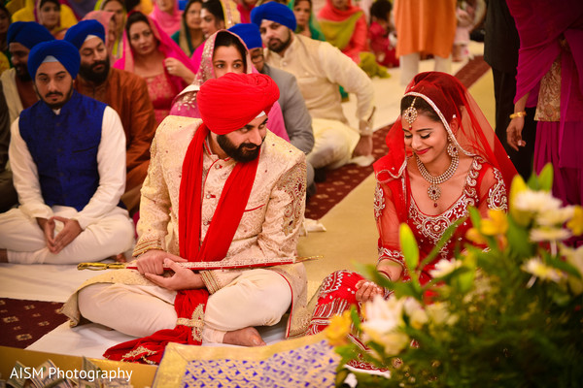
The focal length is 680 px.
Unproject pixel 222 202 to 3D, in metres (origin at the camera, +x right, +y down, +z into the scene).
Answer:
(-0.26, 0.03, 2.62)

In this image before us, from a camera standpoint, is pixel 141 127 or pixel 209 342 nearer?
pixel 209 342

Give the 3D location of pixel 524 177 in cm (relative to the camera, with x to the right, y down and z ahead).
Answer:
(107, -7, 312)

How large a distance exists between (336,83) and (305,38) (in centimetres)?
40

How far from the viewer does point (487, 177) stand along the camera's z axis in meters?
2.38

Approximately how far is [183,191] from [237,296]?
475 mm

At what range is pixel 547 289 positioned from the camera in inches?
42.4

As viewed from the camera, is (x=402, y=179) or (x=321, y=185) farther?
(x=321, y=185)

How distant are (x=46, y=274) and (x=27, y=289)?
14cm

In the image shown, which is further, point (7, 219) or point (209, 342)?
point (7, 219)

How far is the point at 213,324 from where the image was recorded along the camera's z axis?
98.4 inches

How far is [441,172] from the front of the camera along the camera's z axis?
2.44 metres

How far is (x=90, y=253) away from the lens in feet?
10.9

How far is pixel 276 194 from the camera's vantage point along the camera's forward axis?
2637 millimetres

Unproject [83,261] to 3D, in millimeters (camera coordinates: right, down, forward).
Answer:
(-1014, 329, 3322)

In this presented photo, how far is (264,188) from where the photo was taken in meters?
2.63

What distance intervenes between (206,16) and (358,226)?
1958mm

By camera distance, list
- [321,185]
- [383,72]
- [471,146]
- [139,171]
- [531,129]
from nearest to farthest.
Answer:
[471,146] → [531,129] → [139,171] → [321,185] → [383,72]

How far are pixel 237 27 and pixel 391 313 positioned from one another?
3.15 metres

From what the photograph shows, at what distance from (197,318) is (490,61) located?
1855 millimetres

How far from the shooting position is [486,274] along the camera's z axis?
1.11 m

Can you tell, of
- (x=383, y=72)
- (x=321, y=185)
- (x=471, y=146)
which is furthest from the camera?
(x=383, y=72)

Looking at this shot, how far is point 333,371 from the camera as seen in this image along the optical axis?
1.74m
